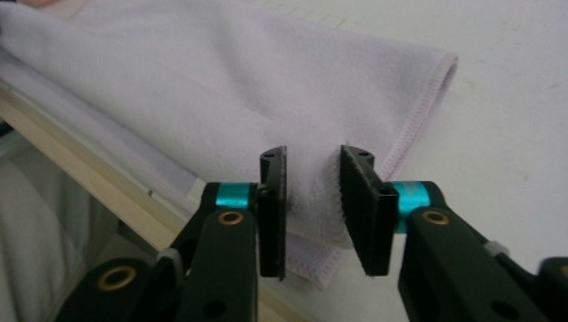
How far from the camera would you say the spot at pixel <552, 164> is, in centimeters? Close to 16.1 centimeters.
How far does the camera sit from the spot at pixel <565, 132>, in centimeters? 17.5 centimeters.
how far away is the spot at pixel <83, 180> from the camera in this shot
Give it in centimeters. It's roughly 18.5 centimeters from the lens.
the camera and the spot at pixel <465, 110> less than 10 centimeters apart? no
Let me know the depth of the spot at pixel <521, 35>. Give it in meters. 0.244 meters or so.
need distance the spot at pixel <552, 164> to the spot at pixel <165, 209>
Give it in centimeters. Straight line: 21.8 centimeters.
